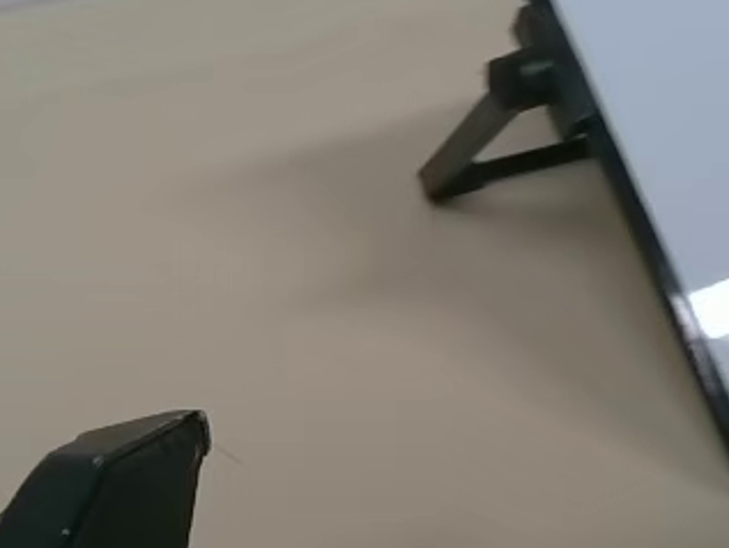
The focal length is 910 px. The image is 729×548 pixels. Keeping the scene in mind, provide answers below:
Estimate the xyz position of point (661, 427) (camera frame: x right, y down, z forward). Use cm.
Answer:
(6.7, 3.5, 19.9)

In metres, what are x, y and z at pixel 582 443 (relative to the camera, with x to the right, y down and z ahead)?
(0.049, 0.038, 0.197)

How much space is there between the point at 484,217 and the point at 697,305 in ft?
0.286

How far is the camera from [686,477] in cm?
18.6

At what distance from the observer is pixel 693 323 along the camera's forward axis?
0.185m

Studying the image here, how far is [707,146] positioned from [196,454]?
0.473ft

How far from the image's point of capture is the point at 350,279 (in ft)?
0.822

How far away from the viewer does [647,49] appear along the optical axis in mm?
206

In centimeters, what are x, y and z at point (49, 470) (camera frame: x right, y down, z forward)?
(-2.6, 1.6, 7.6)

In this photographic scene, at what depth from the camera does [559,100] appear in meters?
0.205

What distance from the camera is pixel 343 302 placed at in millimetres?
243

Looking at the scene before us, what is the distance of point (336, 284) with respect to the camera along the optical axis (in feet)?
0.819

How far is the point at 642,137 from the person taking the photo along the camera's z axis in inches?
7.82

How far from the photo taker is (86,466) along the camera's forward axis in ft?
0.249

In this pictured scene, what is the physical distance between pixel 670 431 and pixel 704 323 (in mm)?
28
